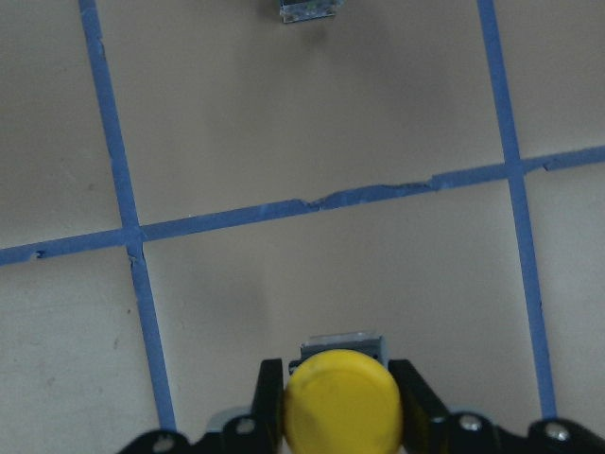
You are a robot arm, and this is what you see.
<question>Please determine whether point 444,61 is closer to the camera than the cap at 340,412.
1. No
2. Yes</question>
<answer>1</answer>
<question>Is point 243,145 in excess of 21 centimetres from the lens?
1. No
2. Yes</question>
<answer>2</answer>
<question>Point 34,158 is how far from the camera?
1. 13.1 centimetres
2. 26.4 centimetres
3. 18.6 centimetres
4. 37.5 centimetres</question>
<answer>2</answer>
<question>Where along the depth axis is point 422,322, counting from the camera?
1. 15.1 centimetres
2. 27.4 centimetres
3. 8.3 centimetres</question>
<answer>2</answer>
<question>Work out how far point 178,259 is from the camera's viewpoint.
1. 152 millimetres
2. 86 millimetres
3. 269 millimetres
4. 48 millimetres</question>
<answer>3</answer>
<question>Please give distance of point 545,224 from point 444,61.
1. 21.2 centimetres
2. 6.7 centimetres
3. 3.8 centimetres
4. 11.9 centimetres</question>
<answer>4</answer>
